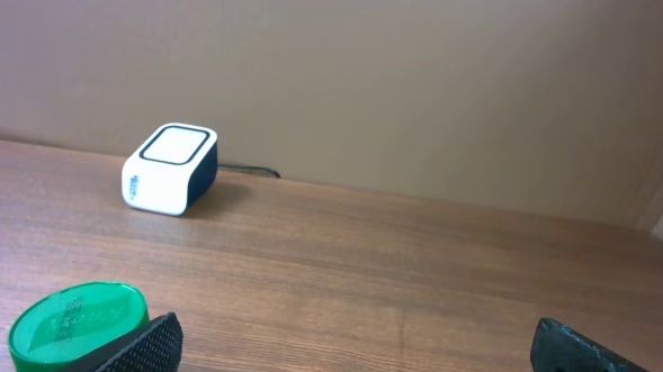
Estimate depth: the green-lidded jar.
21.3 cm.
Which side of the fingers is the green-lidded jar on, and how far over?
Left 15.9 cm.
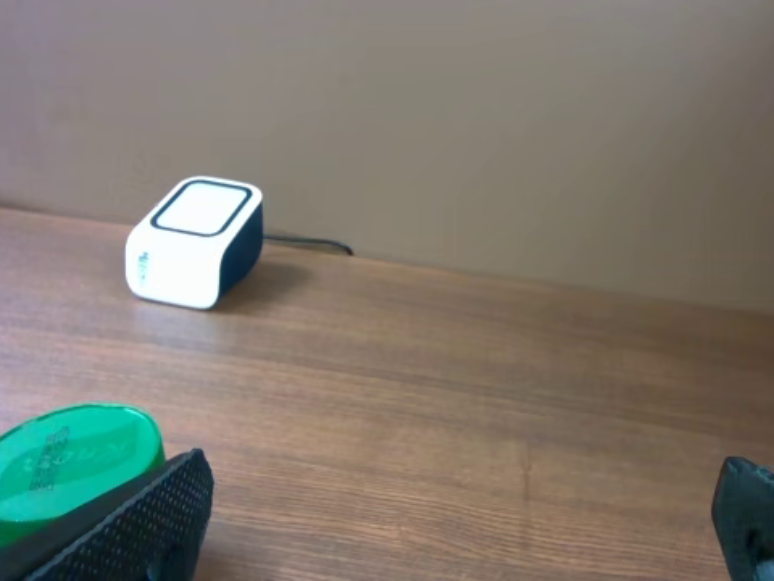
Estimate depth: the green-lidded jar.
21.4 cm.
Which side of the fingers is the green-lidded jar on, and how far over?
Left 15.7 cm.
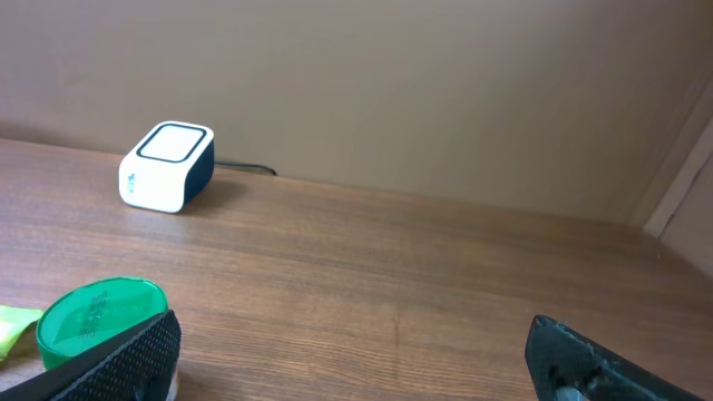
Estimate depth: the pale green packet.
27.7 cm.
Which side of the fingers is the pale green packet on, and how far over?
Left 25.2 cm.
